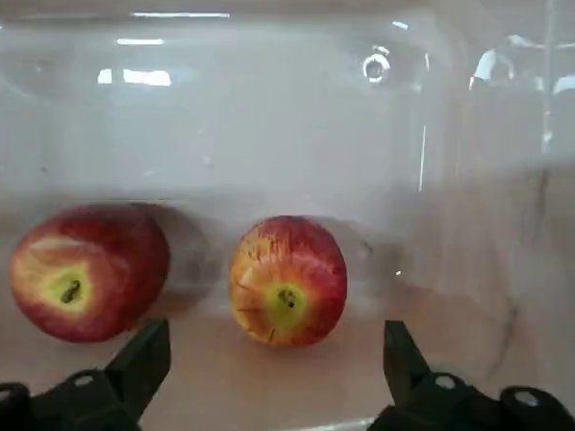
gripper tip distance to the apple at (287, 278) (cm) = 3.1
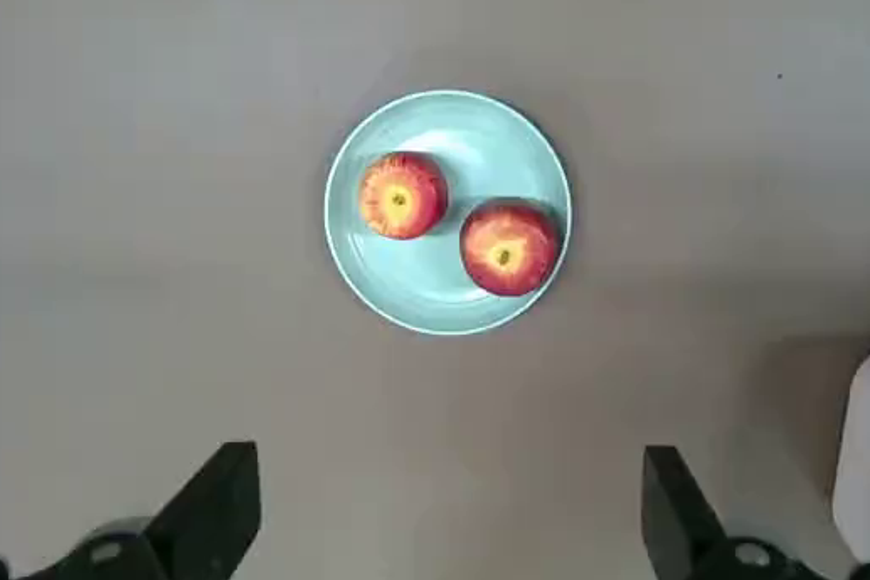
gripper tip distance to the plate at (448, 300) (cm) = 39.7
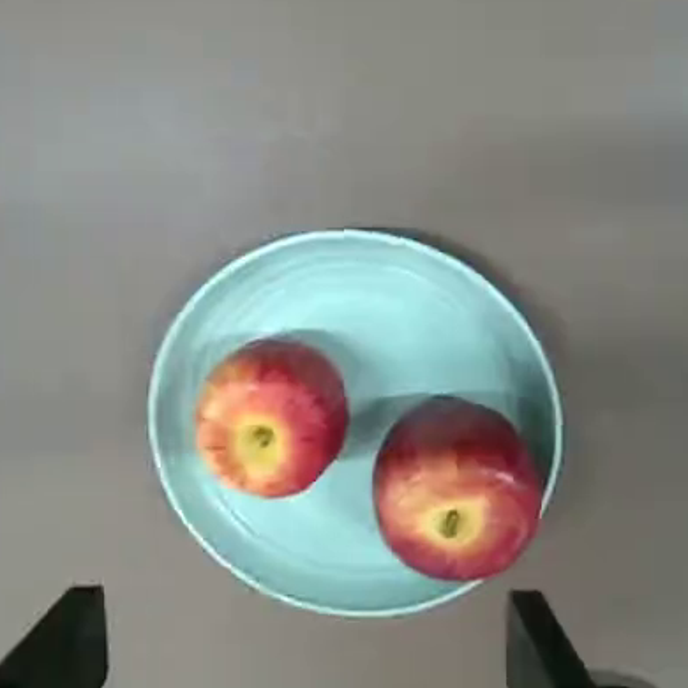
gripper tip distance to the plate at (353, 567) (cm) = 21.5
